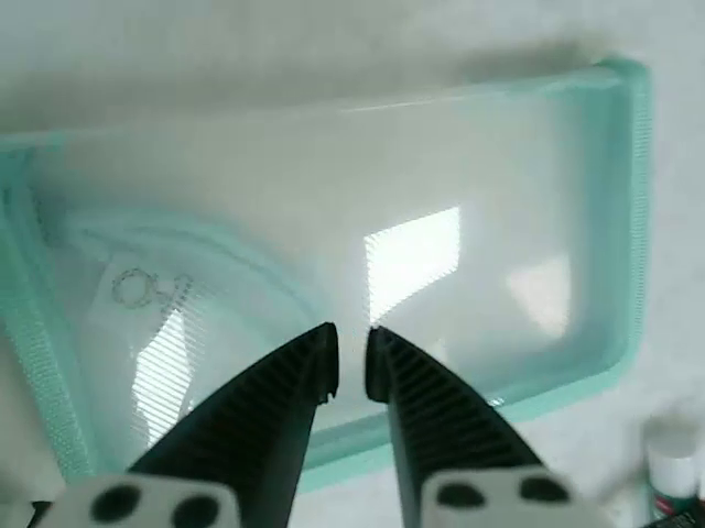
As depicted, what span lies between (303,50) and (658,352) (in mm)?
226

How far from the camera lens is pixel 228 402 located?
0.101 meters

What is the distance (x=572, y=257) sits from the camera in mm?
226

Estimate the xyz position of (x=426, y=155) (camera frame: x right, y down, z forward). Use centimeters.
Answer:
(2.5, -4.4, 20.0)

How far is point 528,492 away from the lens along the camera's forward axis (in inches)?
2.95

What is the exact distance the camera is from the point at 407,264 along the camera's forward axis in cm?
21.1

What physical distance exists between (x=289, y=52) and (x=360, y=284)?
93 millimetres

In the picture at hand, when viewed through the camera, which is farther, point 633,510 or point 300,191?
point 633,510

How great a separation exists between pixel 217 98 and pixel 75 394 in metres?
0.118

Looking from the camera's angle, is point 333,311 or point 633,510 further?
point 633,510

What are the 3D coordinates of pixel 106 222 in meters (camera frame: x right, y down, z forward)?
(-0.092, -0.015, 0.178)

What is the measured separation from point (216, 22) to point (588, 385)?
22.3 centimetres

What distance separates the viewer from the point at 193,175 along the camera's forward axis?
0.596 ft

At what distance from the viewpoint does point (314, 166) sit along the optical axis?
0.626ft

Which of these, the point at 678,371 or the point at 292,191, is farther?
the point at 678,371

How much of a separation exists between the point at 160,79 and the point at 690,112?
22.8 cm

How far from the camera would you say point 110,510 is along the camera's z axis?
72 mm

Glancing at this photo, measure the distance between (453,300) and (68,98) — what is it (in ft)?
0.540

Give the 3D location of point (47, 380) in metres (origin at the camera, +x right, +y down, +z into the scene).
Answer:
(-0.109, 0.040, 0.172)

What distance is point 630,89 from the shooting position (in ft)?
0.686

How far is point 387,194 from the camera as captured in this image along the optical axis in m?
0.201
